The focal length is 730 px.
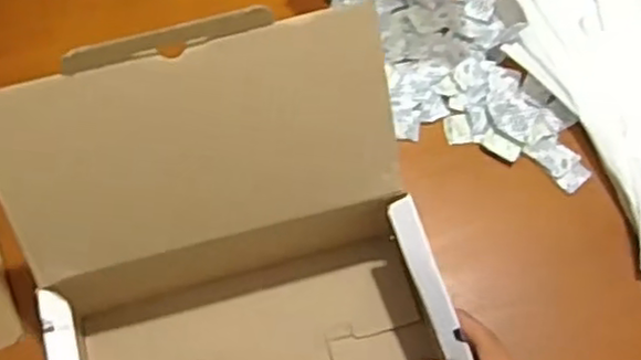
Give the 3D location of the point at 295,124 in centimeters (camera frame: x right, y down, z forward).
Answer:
(-1.8, -3.9, 52.2)

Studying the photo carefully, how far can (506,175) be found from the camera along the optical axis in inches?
26.10

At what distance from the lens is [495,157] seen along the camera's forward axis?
0.67 m

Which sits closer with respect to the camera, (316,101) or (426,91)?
(316,101)

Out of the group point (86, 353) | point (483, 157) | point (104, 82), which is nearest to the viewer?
point (104, 82)

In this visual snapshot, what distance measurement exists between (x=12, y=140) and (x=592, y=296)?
46.7 cm

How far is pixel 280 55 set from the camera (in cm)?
50.7

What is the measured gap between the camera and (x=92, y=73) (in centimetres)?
48.2

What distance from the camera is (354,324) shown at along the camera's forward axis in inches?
23.87

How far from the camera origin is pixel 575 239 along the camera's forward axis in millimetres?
637

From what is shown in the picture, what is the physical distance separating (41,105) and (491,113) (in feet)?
1.30

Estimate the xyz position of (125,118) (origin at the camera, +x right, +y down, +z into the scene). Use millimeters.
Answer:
(-134, -42, 502)

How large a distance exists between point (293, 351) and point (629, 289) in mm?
285

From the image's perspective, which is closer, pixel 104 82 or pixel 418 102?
pixel 104 82

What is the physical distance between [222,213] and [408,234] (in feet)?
0.45

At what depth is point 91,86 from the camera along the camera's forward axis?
48.5 cm

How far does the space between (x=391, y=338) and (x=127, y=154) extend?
26.0cm

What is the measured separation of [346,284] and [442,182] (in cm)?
12.9

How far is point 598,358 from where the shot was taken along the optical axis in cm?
58.9

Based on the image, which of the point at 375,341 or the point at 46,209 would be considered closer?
the point at 46,209

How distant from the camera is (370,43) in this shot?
508mm

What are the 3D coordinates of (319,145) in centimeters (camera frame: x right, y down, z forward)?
(-0.1, -2.5, 52.5)

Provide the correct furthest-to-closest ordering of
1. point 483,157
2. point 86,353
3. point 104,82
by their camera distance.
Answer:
1. point 483,157
2. point 86,353
3. point 104,82
